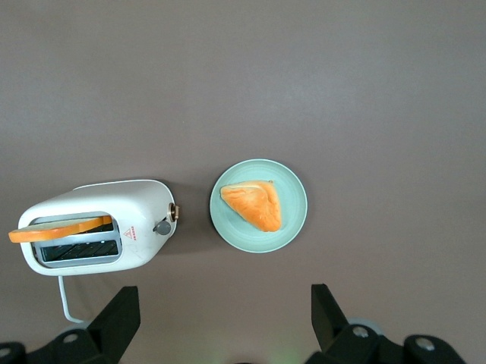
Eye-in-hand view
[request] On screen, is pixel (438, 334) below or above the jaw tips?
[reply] Pixel (438, 334) appears below the jaw tips in the picture.
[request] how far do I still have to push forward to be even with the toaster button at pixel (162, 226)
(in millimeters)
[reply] About 323mm.
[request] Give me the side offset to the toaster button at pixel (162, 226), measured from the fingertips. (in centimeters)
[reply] 13.1cm left, roughly.
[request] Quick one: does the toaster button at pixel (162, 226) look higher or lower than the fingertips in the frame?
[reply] The toaster button at pixel (162, 226) is higher in the frame.
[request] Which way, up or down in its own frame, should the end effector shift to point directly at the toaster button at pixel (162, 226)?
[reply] It's down.
